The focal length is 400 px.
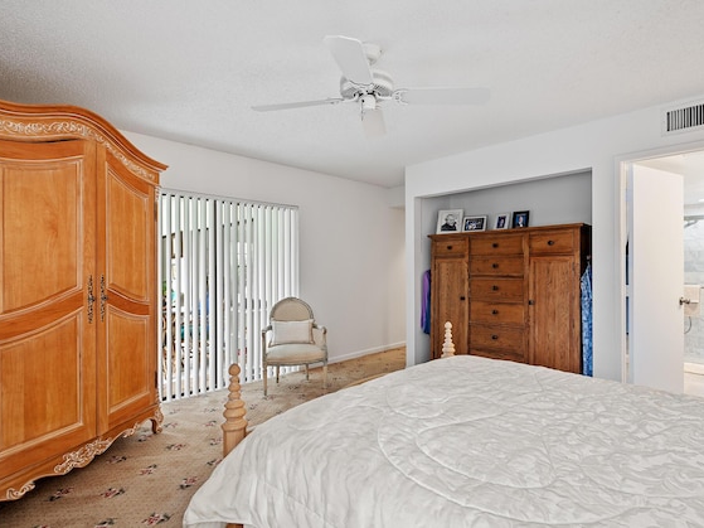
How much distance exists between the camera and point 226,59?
2382 mm

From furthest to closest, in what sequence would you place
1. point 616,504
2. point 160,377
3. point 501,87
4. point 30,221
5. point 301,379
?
point 301,379
point 160,377
point 501,87
point 30,221
point 616,504

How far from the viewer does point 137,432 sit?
127 inches

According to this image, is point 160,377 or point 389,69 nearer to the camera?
point 389,69

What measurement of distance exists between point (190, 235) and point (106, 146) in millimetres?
1504

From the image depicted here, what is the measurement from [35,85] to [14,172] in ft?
3.25

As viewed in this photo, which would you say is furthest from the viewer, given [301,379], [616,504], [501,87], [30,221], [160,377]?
[301,379]

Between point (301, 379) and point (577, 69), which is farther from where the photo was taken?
point (301, 379)

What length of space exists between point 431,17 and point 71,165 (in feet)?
7.01

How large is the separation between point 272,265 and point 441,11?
332 cm

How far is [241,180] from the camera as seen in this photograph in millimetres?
4503

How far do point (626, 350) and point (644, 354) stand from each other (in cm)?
16

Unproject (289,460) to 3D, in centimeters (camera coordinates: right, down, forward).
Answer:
(-20, 65, 133)

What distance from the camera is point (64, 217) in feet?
7.67

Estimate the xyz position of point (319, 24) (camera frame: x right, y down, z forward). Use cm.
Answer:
(-16, -120, 202)

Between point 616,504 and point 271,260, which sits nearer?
point 616,504

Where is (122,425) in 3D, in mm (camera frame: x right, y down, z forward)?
(-1519, 1073, 2730)

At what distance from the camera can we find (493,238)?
413 centimetres

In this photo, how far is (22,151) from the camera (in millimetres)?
2160

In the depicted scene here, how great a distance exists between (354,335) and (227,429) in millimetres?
4019

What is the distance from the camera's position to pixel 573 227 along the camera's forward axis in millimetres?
3517

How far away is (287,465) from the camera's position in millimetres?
1316

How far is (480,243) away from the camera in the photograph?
4.25 metres
